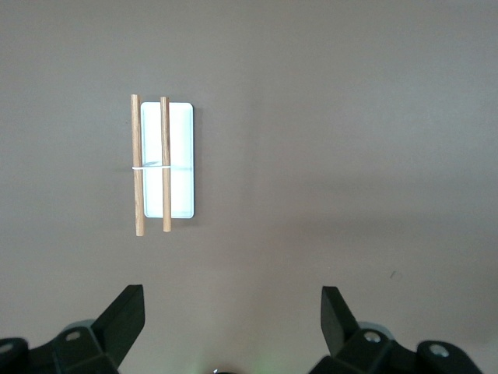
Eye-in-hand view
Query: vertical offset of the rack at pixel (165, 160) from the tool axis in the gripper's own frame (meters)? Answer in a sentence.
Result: In the tool frame, the up-or-down offset from the tool line to the rack at pixel (165, 160) is 0.082 m up.
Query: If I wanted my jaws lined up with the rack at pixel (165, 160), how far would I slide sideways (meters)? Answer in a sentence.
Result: To be in line with the rack at pixel (165, 160), the fingertips should slide 0.150 m left.
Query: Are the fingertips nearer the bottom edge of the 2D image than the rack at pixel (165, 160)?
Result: Yes.
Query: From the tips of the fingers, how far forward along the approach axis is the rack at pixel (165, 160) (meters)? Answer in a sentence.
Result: Along the gripper's pointing direction, the rack at pixel (165, 160) lies ahead of the fingertips by 0.403 m.
